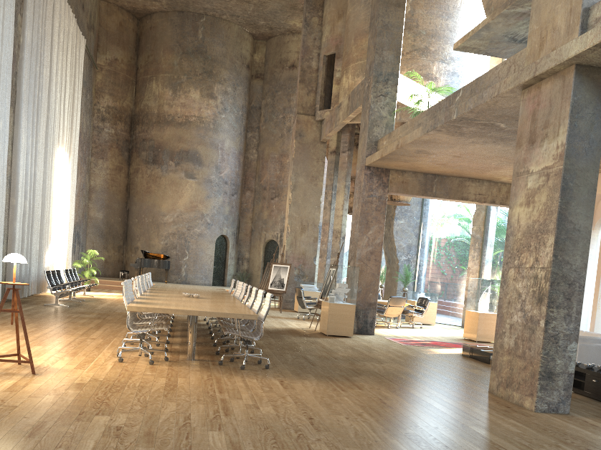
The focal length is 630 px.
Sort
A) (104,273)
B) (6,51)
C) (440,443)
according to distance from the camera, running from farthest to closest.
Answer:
(104,273), (6,51), (440,443)

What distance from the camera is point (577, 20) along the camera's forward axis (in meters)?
7.23

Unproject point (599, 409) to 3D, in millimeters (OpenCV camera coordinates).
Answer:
(3629, 2223, 7376)

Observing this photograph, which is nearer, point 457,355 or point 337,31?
point 457,355

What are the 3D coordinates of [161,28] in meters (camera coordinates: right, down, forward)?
(-5.81, -8.08, 27.87)

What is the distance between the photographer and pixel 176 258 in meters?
27.0

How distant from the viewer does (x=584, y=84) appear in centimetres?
715

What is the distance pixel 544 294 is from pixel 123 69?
2450 centimetres

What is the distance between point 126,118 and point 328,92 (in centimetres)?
991

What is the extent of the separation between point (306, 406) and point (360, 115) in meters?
13.4

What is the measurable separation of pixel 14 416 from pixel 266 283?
16.8 m

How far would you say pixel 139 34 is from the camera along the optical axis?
28921 mm

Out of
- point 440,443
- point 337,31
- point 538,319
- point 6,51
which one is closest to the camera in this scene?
point 440,443

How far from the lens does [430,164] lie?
13768mm

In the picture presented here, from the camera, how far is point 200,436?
15.7 ft

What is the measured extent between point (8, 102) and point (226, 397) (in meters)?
10.7

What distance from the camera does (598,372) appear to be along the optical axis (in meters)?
8.09

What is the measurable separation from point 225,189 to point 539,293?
21.9 m

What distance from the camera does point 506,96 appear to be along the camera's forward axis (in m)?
8.53

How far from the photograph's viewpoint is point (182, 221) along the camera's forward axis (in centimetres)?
2710

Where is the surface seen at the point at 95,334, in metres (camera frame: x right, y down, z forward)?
(-3.41, 1.83, 10.38)

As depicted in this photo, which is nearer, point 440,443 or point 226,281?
point 440,443

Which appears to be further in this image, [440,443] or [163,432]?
[440,443]
